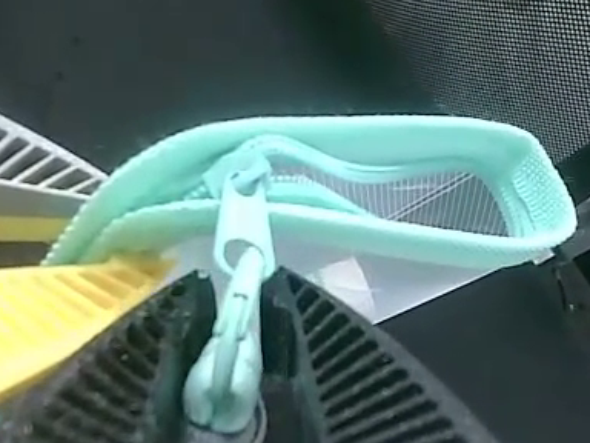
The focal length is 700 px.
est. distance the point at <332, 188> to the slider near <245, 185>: 34 mm
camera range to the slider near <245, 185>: 127 mm
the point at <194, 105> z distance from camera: 419 mm
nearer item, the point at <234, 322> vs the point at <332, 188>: the point at <234, 322>
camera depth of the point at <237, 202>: 127 mm
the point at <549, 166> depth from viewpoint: 216 mm
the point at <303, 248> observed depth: 153 mm
